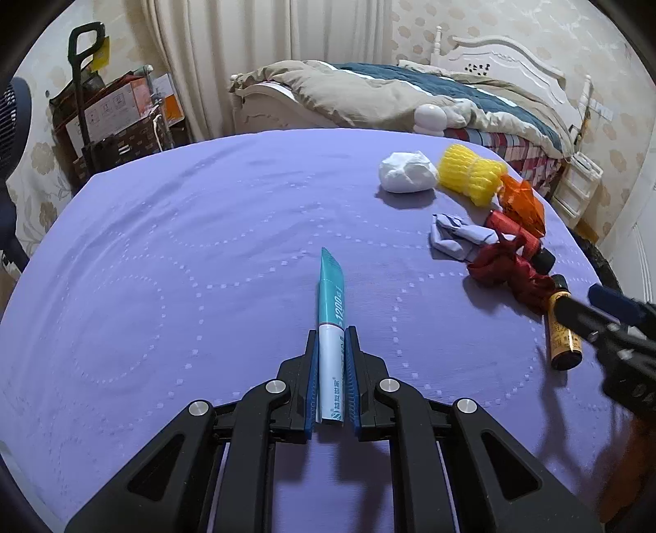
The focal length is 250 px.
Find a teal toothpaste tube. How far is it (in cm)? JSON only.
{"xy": [331, 278], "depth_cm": 13.9}
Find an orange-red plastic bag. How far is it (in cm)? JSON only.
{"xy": [522, 208], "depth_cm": 16.4}
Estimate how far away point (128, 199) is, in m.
0.232
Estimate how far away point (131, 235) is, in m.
0.187
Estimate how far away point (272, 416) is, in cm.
6.5
